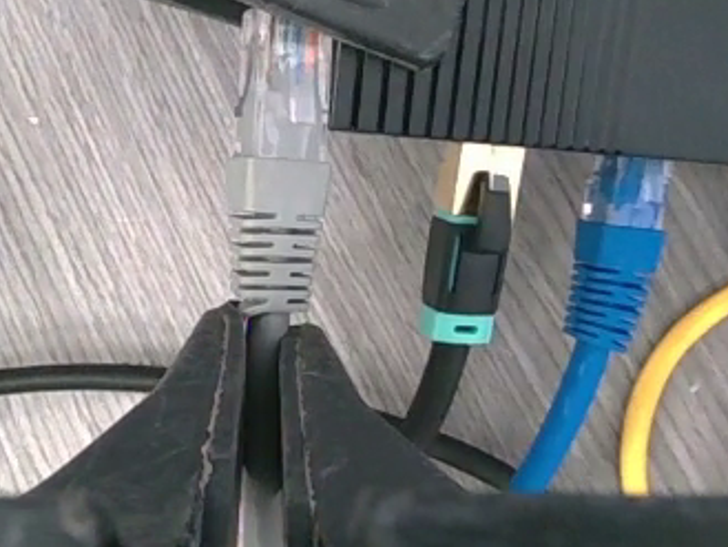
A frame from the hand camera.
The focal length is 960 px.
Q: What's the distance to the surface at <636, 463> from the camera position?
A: 21.8 centimeters.
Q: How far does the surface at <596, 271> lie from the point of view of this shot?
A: 16.8 centimeters.
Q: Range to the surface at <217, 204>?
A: 23.1 centimeters.
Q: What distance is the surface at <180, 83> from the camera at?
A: 23.3 centimeters.
